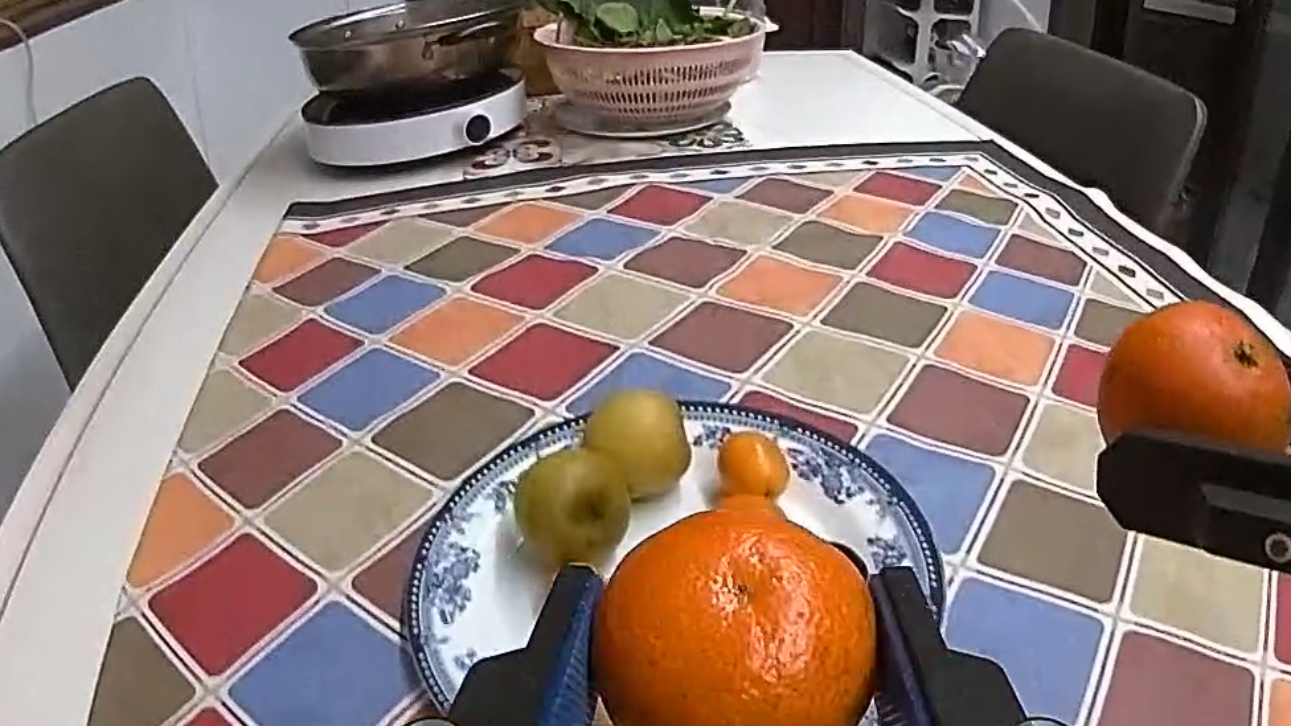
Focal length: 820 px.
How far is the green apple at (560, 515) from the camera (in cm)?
33.8
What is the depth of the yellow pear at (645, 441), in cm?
36.1
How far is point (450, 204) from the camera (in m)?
0.678
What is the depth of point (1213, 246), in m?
1.597
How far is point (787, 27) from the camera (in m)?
2.411
